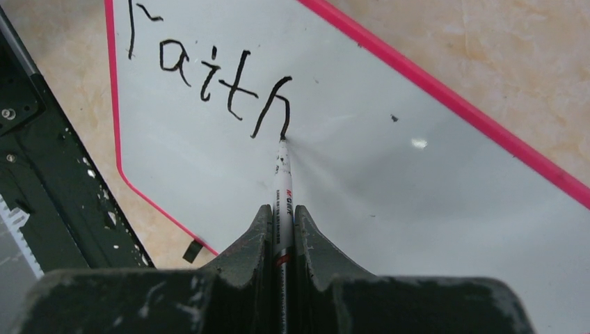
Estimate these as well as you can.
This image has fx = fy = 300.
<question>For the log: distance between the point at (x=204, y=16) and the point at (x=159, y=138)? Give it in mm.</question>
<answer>Estimated: 126 millimeters.</answer>
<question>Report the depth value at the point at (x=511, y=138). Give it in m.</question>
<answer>0.127 meters from the camera.</answer>
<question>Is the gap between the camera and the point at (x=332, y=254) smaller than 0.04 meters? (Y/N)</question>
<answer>N</answer>
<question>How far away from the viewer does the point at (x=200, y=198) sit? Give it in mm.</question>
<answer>Approximately 278 millimeters.</answer>
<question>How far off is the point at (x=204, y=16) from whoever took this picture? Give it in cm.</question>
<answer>Close to 16.2 centimeters.</answer>
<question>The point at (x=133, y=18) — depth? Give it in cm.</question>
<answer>Its depth is about 18.8 centimeters.</answer>
